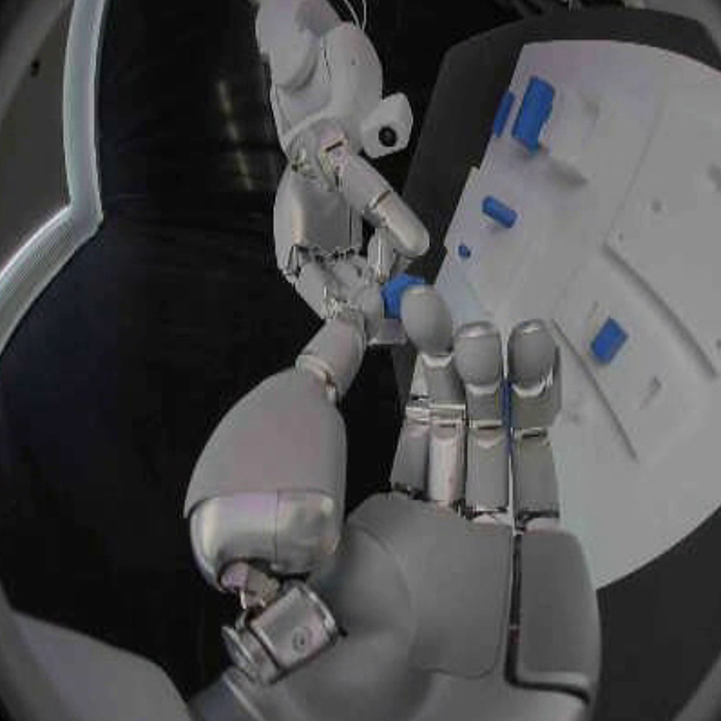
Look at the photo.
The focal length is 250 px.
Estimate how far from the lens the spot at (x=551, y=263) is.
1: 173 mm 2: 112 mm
1
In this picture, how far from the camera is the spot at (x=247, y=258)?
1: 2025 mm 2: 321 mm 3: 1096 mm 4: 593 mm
3
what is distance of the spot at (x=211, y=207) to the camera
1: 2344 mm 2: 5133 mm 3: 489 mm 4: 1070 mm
4
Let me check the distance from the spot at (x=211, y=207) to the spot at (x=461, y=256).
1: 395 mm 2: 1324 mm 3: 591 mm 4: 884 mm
2
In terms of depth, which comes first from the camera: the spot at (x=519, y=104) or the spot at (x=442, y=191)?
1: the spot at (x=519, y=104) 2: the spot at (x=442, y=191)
1
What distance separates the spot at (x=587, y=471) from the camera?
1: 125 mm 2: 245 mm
1
